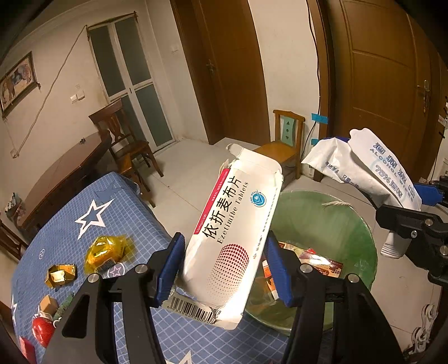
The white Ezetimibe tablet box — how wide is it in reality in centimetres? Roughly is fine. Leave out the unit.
5
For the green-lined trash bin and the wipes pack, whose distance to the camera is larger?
green-lined trash bin
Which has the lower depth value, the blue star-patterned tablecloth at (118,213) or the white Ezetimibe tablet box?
white Ezetimibe tablet box
